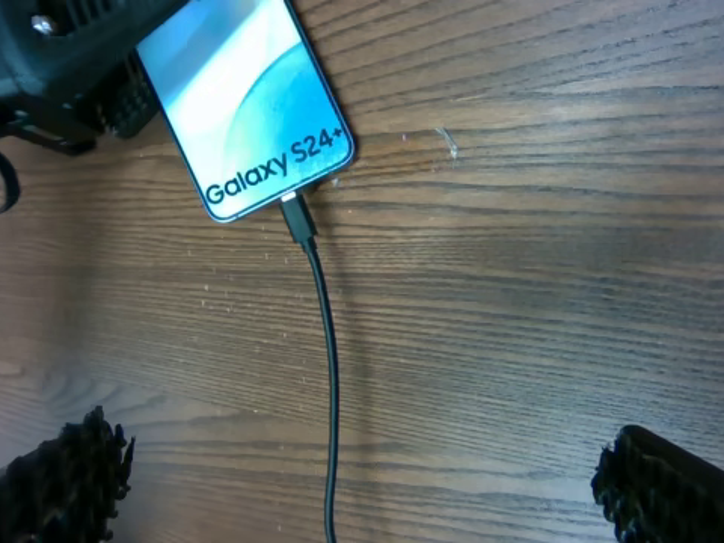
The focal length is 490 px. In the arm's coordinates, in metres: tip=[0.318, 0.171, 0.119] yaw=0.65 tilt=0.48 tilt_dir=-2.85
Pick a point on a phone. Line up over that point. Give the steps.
Phone: pixel (261, 133)
Spot straight below the gripper: (511, 280)
Error right in the picture ~ -0.122 m
Error up in the picture ~ 0.060 m
Picture right, in the arm's axes = (cos(yaw), sin(yaw)) = (cos(0.65), sin(0.65)) = (0.796, 0.605)
Picture up, in the arm's axes = (-sin(yaw), cos(yaw)) = (-0.605, 0.796)
Move = error right * picture right + error up * picture up = -0.122 * (0.796, 0.605) + 0.060 * (-0.605, 0.796) = (-0.133, -0.026) m
New position = tip + move = (0.318, 0.171) + (-0.133, -0.026) = (0.185, 0.145) m
Distance to move = sqrt((-0.133)**2 + (-0.026)**2) = 0.136 m
Lined up already (within 0.02 m)? 0.136 >= 0.02, so no
